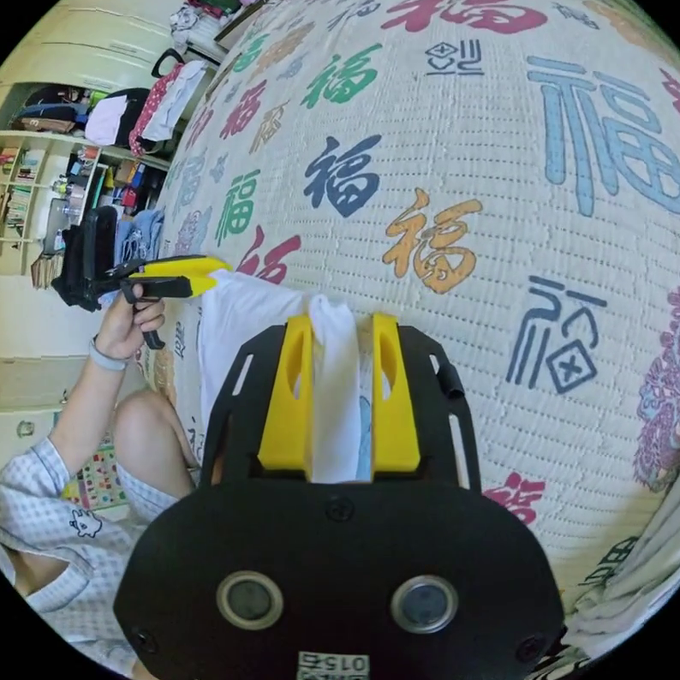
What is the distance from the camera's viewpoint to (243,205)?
0.769 feet

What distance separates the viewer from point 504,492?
109 mm

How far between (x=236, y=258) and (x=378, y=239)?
6.60 inches

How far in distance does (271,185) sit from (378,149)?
0.12 meters

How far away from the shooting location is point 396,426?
70 mm

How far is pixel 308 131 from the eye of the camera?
0.18 meters

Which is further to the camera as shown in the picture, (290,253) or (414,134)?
(290,253)

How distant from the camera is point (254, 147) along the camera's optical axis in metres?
0.23

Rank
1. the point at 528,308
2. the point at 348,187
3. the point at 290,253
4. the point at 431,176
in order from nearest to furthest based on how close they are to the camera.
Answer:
the point at 528,308 → the point at 431,176 → the point at 348,187 → the point at 290,253

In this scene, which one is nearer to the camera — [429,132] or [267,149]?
[429,132]

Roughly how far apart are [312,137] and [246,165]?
11.3cm

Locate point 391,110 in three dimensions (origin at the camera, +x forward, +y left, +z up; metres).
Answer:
(0.133, -0.042, 0.179)

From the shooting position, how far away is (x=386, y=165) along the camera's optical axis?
0.14 metres

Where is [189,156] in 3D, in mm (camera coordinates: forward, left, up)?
(373, 340, 402)

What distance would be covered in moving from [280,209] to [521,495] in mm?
288

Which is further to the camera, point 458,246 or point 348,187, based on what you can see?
point 348,187

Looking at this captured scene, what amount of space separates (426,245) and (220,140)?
408 millimetres

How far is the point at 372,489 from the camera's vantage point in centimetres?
5.1

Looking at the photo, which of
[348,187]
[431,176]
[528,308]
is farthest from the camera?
[348,187]

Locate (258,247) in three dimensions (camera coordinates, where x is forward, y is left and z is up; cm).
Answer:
(21.7, 8.1, 9.0)

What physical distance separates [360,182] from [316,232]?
5.1 centimetres

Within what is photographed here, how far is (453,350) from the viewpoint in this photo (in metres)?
0.13

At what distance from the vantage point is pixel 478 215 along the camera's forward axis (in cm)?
11.3
